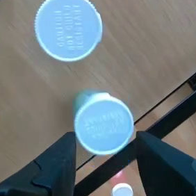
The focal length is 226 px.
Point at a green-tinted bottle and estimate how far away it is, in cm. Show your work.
Pixel: (104, 124)
Edges: (74, 122), (133, 122)
Span in the image = 133 - 74 = 59 px
Physical span: about 2.7 cm
Distance from the camera = focal length * physical span / span in the image = 226 * 2.7 / 59 = 10.3 cm
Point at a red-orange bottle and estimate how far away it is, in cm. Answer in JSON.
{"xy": [123, 193], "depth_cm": 28.9}
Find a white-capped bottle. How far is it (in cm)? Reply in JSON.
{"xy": [67, 26], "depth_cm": 8.8}
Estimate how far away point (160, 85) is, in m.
0.16
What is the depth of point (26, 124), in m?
0.16
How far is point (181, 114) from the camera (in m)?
0.13
